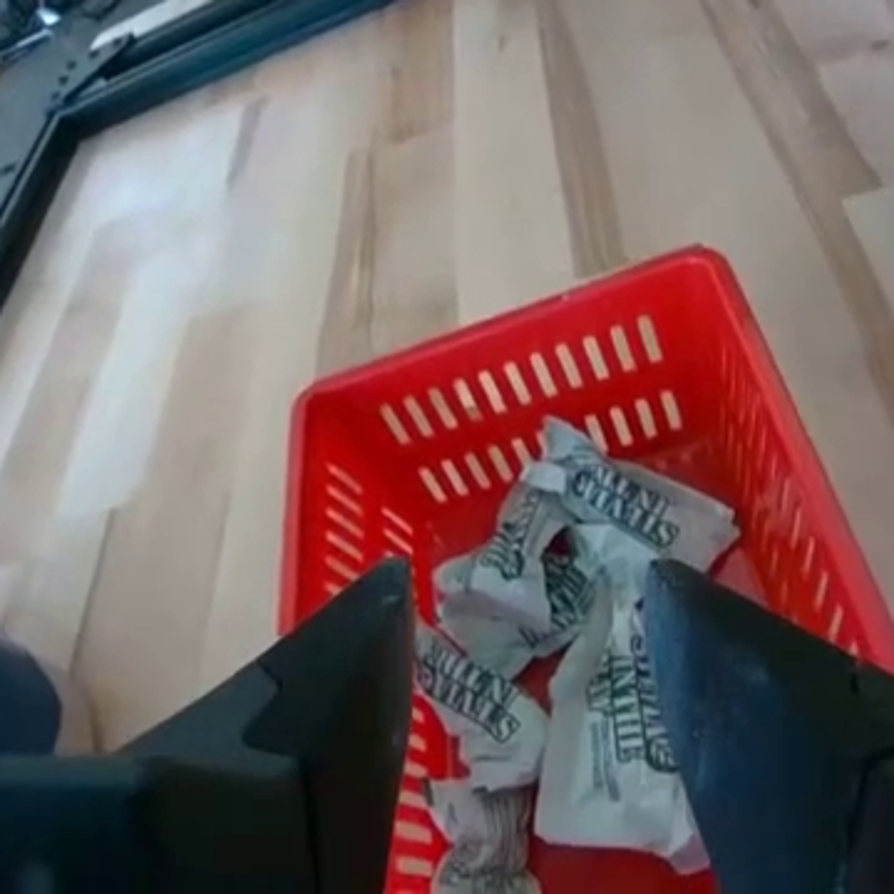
Is the shallow square red plastic bin at (636, 358) closer to the image's right edge than to its left edge? -> Yes.
Which way should the camera pan to bring the shallow square red plastic bin at (636, 358) to the centre of the view, left or right? -> Right.
